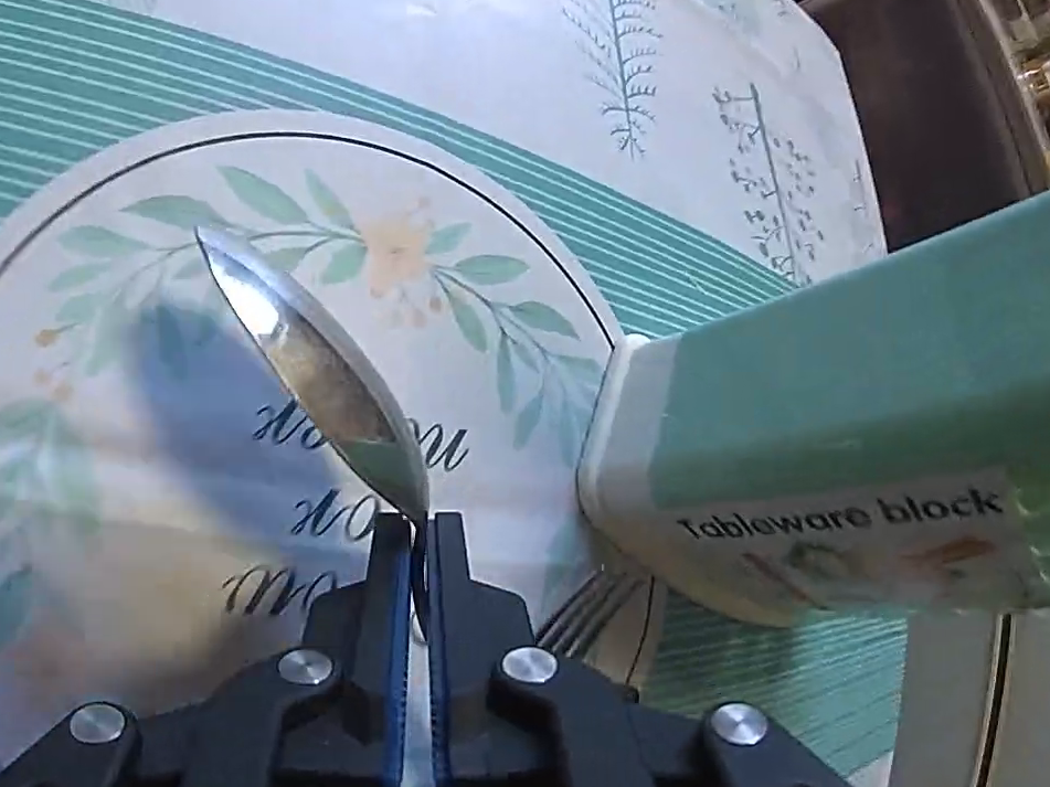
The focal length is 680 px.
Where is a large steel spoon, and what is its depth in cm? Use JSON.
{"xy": [307, 360], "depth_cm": 10.9}
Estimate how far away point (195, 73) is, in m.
0.12
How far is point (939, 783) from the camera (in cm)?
43.7
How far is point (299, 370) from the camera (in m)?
0.11
